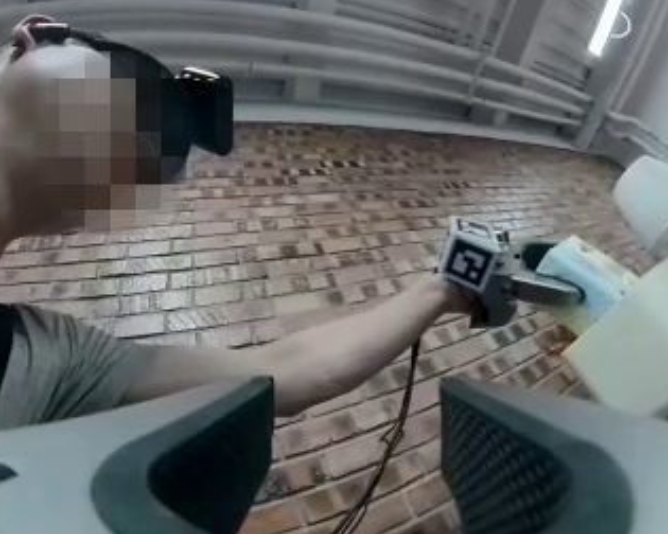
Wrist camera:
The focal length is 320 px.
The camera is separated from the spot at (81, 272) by 62.1 centimeters.
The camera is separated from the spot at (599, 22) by 161.3 centimeters.
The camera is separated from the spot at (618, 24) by 158.1 centimeters.
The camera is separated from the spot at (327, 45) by 122.9 centimeters.
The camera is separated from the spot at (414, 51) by 141.1 centimeters.
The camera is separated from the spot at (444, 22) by 151.5 centimeters.
